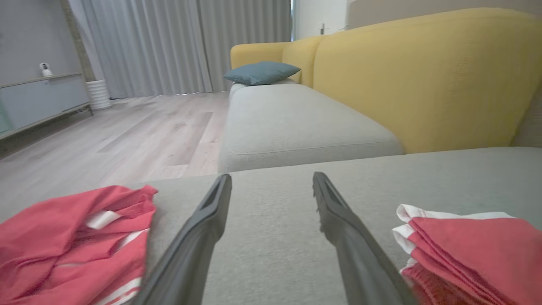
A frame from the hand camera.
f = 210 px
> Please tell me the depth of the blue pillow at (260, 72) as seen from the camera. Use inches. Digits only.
62.4
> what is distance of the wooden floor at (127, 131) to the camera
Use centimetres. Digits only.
185.1
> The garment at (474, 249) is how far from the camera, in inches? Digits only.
5.9
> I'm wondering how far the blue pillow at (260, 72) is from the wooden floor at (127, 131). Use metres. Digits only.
1.320
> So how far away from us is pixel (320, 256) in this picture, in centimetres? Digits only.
22.1
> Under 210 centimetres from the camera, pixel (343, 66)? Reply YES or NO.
YES
